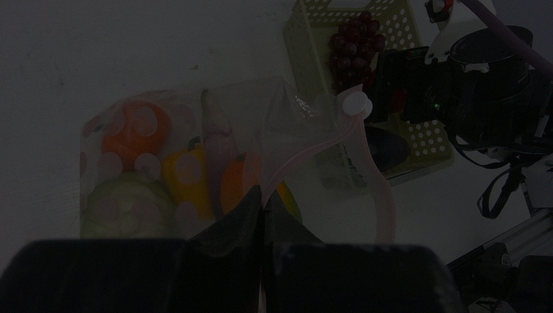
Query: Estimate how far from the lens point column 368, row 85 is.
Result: 41.4 centimetres
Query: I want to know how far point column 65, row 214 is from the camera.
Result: 31.8 centimetres
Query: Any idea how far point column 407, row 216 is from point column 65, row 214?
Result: 50.9 centimetres
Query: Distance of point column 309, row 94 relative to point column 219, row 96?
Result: 13.3 centimetres
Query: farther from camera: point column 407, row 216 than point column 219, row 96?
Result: yes
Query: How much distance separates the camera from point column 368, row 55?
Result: 44.2 centimetres
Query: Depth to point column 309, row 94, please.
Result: 42.5 centimetres
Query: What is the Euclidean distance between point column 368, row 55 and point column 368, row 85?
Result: 6.3 centimetres
